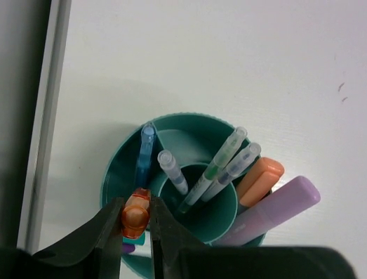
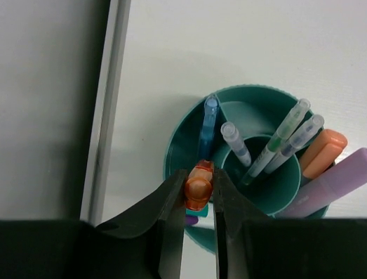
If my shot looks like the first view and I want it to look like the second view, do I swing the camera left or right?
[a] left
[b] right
a

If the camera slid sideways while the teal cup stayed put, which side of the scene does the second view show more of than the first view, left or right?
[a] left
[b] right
a

